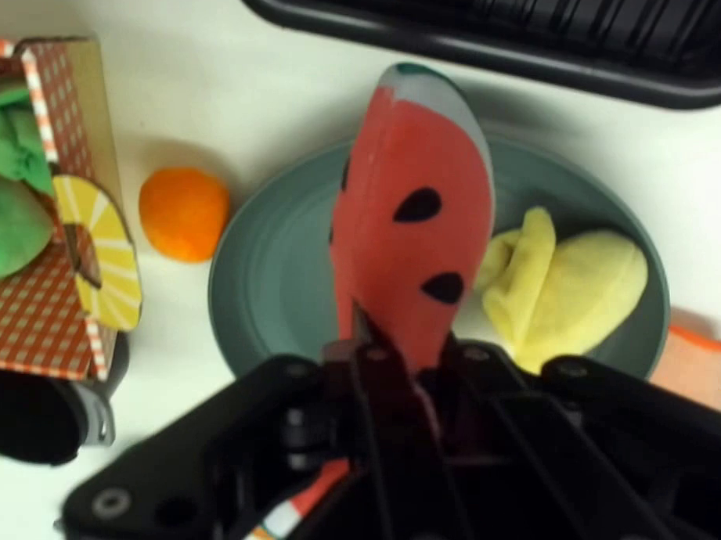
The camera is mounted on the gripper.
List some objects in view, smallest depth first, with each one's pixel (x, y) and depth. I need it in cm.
- small orange toy: [183, 211]; 30.8 cm
- gray oval plate: [271, 293]; 36.8 cm

